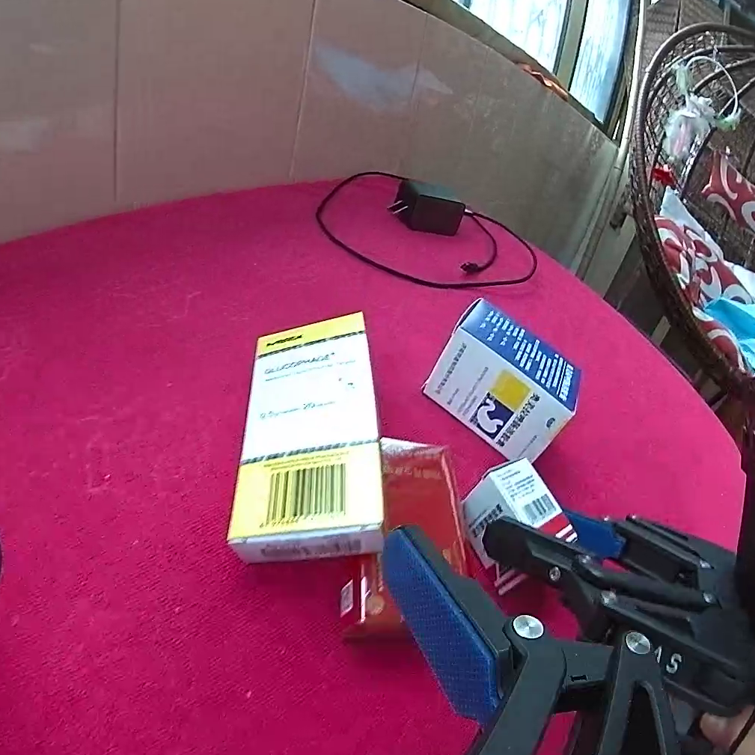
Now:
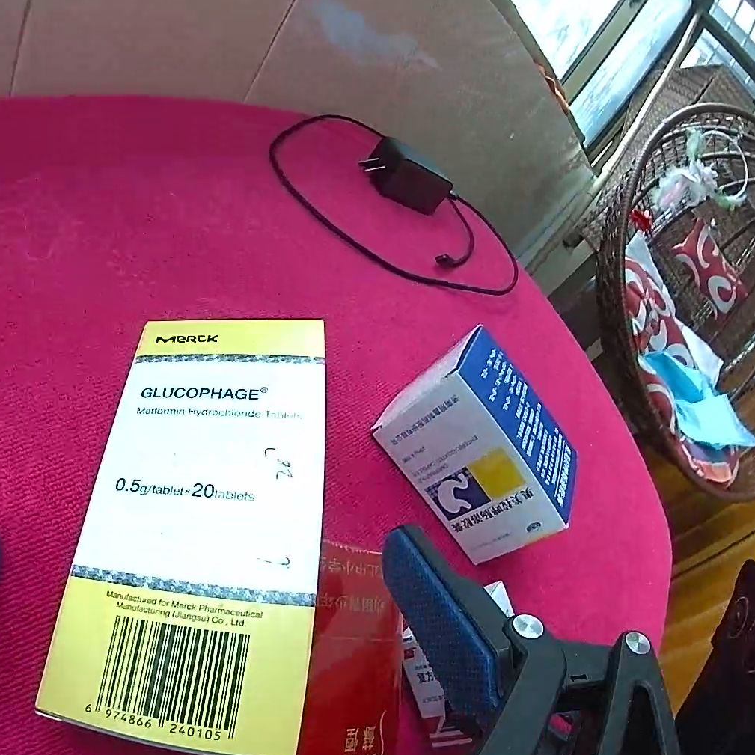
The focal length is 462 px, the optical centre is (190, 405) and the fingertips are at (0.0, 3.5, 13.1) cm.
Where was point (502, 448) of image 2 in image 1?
[505, 369]
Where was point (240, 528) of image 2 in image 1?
[331, 418]
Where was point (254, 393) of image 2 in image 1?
[327, 356]
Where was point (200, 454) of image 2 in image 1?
[303, 390]
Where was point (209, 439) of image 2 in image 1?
[307, 382]
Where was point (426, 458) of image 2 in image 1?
[461, 396]
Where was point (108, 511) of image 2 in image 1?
[257, 430]
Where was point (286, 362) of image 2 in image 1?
[343, 337]
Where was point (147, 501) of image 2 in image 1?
[278, 419]
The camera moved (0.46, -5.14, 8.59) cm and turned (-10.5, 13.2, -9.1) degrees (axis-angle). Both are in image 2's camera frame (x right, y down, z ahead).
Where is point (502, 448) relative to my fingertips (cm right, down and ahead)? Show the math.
In image 1: (505, 369)
Lens distortion: too large to triangulate
Depth by eye ~ 14.0 cm
Right of the camera ~ 11.4 cm
Down from the camera ~ 1.6 cm
From the fingertips = (right, down, depth) - fingertips = (11.4, 1.6, 14.0) - (0.0, 3.5, 13.1) = (11.4, -1.9, 0.9) cm
Between the fingers? no
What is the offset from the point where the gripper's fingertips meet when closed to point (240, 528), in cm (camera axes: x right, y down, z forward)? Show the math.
In image 1: (331, 418)
Lens distortion: small
With the camera's turn undone = (331, 418) rotated by (10.5, -13.2, 9.1) degrees = (224, 347)
Disparity in y = 347 - 528 = -181 px
Pixels from centre = 347 - 405 = -58 px
Depth = (focal length * move down - pixels from centre * move ahead) / disparity = (462 * (-5.14) - (-58) * 8.59) / (-181) = (-2374.68 - (-498.22)) / (-181) = -1876.46 / (-181) = 10.4 cm
Right of the camera = (x - centre x) * depth / focal length = (240 - 190) * 10.4 / 462 = 1.1 cm
Down from the camera = (y - centre y) * depth / focal length = (528 - 405) * 10.4 / 462 = 2.8 cm
From the fingertips = (right, down, depth) - fingertips = (1.1, 2.8, 10.4) - (0.0, 3.5, 13.1) = (1.1, -0.7, -2.7) cm
Between the fingers? maybe
